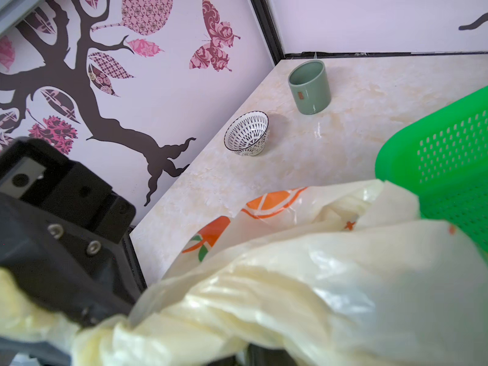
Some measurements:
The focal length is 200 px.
- Which way should the end effector shift to line up with the green perforated basket at pixel <465, 158>, left or right?
A) left
B) right
- B
- Compute the distance along the gripper's forward axis from the finger tips to the green perforated basket at pixel <465, 158>.
A) 184 mm
B) 103 mm
- A
